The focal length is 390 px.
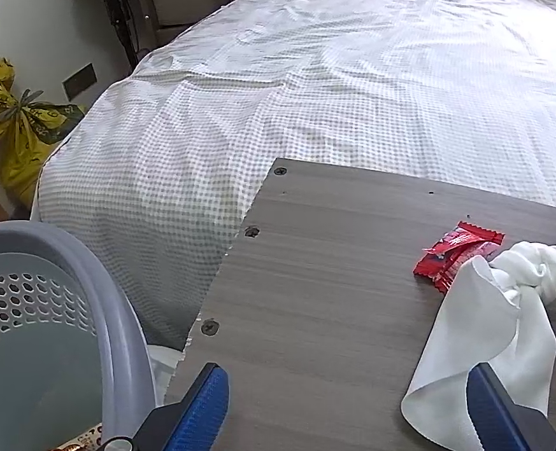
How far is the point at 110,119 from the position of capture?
1.707 feet

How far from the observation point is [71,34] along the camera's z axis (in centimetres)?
124.6

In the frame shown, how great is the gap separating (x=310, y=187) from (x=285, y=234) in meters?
0.04

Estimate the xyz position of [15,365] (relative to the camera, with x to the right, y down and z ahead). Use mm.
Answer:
(-233, 107, 267)

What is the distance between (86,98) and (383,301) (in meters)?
1.64

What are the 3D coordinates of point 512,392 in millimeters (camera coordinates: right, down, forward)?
(88, 63, 120)

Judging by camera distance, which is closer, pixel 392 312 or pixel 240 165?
pixel 392 312

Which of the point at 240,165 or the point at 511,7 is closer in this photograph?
the point at 240,165

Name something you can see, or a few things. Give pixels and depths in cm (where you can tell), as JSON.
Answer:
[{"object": "white cloth", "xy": [491, 334], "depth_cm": 12.0}, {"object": "red wrapper", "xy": [456, 252]}, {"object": "bed", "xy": [409, 67], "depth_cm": 52.2}]

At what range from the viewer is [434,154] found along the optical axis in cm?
37.2

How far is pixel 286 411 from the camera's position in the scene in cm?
14.0

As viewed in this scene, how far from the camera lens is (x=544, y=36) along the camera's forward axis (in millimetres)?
670

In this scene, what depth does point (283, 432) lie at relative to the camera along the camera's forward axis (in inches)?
5.29

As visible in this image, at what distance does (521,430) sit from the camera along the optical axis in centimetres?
6.7

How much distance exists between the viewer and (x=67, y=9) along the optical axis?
117.2 cm

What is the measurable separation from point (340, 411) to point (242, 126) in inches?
13.85

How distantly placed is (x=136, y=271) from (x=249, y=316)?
1.002 ft

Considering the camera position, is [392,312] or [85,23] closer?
[392,312]
